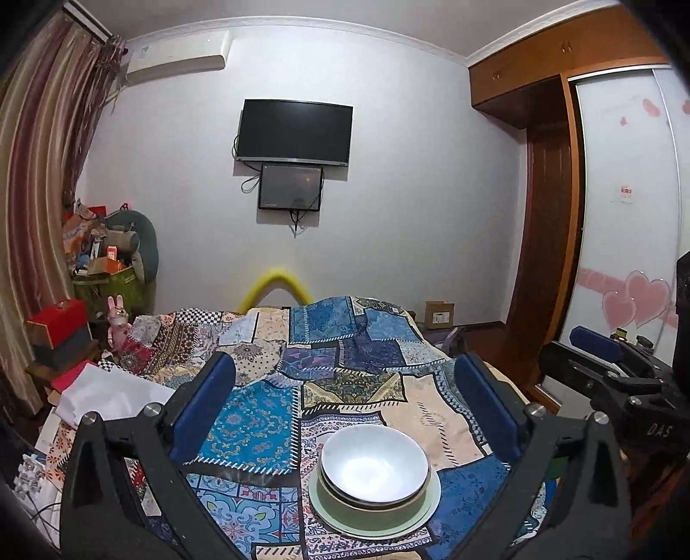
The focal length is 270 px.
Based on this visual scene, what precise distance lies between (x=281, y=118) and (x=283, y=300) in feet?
4.032

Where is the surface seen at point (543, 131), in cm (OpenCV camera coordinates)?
(181.0, -135.1, 163.4)

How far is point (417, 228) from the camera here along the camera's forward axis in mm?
1911

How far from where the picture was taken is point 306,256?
177.2 centimetres

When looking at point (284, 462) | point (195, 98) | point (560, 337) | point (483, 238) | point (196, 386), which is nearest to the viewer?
point (196, 386)

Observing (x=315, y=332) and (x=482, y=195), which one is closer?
(x=315, y=332)

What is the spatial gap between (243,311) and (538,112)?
283.6 centimetres

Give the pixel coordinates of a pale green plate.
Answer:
(425, 513)

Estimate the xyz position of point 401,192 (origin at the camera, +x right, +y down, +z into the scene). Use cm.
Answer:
(40.1, -61.9, 181.5)

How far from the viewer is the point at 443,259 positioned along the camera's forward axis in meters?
2.027

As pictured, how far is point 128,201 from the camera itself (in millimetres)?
1360

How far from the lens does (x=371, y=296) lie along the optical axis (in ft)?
6.401

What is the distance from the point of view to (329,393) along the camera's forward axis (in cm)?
54.9

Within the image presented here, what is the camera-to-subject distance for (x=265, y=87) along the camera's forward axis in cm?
141.6

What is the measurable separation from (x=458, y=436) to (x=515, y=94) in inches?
85.35

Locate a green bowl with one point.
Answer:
[372,516]

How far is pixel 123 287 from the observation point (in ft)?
3.841

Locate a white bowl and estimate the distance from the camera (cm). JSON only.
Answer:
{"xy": [374, 463], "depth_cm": 32.1}

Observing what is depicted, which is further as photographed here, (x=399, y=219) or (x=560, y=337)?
(x=399, y=219)

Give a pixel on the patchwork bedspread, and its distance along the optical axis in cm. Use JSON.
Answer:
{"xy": [255, 427], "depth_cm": 43.5}

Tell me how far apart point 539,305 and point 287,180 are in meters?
2.247
